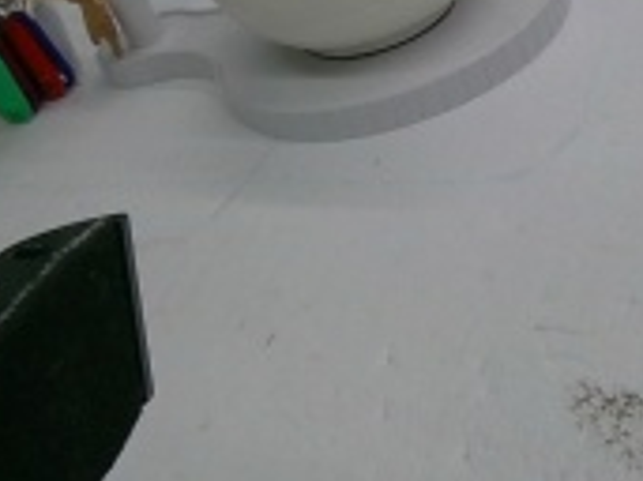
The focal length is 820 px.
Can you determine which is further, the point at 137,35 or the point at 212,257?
the point at 137,35

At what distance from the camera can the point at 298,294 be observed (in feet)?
0.890

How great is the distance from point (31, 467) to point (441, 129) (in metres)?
0.255

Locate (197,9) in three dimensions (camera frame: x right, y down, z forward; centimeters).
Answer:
(-7.3, -14.0, 50.4)

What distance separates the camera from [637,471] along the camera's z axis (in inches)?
7.11

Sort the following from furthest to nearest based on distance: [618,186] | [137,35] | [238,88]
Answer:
[137,35] → [238,88] → [618,186]

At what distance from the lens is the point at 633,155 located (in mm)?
260

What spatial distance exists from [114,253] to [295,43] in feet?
0.856

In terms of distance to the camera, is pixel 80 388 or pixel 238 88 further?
pixel 238 88

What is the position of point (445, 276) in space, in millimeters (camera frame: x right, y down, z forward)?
(39, 11, 252)

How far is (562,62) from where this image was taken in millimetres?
318

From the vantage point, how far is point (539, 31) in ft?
1.072

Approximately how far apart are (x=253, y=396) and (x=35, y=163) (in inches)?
8.79

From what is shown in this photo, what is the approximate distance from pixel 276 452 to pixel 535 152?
0.135 meters

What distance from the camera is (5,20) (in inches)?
17.07

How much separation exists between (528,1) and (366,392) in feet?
0.639

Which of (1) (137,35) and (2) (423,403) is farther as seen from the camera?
(1) (137,35)

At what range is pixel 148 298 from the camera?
0.299 meters

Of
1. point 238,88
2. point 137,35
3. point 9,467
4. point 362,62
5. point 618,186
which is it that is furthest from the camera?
point 137,35

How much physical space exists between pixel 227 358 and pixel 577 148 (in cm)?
13.6

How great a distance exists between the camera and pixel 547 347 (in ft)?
0.709

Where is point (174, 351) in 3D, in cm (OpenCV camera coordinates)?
(-4.6, 3.5, 27.3)

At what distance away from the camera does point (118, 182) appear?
1.218ft
